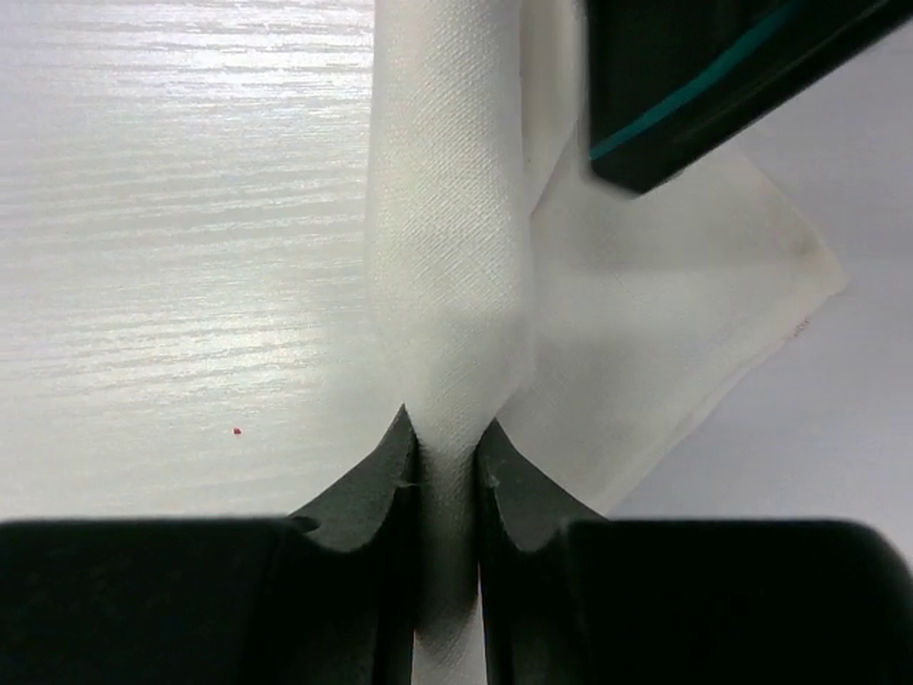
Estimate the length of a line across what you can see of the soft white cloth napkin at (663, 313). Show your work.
True size ~ 13.3 cm
Endpoints: (385, 346), (828, 295)
Size in pixels = sqrt((828 - 385)**2 + (346 - 295)**2) = 446 px
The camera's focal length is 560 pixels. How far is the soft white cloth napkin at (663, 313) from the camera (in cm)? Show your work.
Distance from the camera = focal length * true size / size in pixels = 560 * 13.3 / 446 = 16.7 cm
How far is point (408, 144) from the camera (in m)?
0.14
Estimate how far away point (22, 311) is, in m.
0.14
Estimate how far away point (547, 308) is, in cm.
15.7
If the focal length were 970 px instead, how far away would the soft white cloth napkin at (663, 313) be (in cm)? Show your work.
Distance from the camera = focal length * true size / size in pixels = 970 * 13.3 / 446 = 28.9 cm
